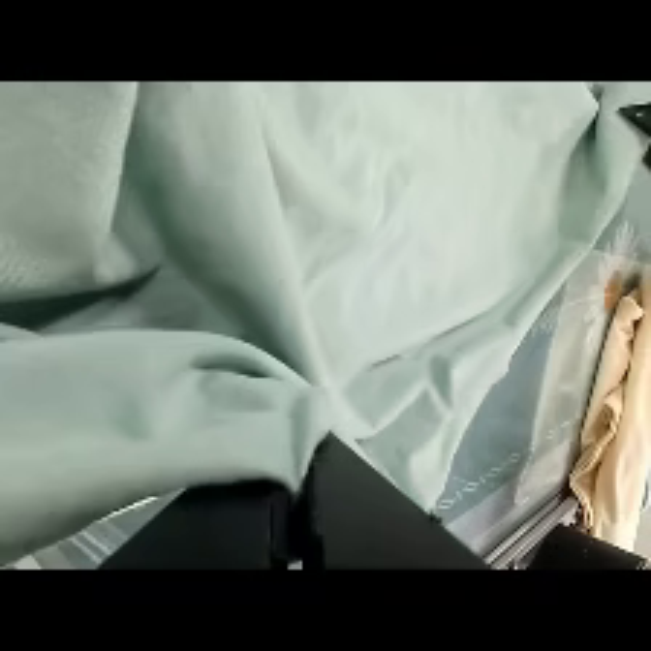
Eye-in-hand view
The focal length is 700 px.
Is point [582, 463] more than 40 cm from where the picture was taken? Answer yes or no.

Yes

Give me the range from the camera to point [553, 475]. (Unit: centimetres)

About 59.9 cm from the camera.

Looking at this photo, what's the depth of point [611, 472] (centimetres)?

64.7 cm, roughly.

